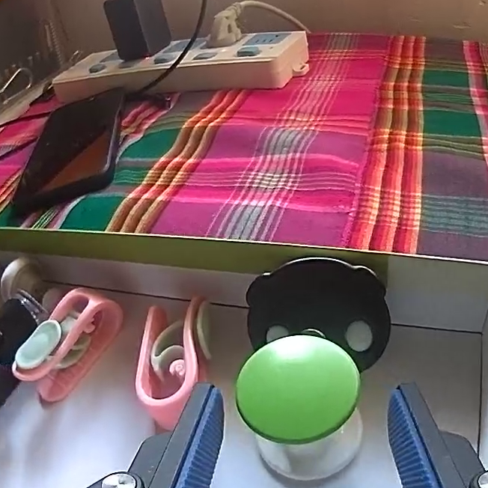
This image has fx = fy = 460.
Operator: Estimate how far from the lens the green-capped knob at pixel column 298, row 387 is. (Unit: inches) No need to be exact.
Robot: 5 in
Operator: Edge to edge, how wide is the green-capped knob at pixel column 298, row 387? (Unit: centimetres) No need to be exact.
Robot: 3 cm
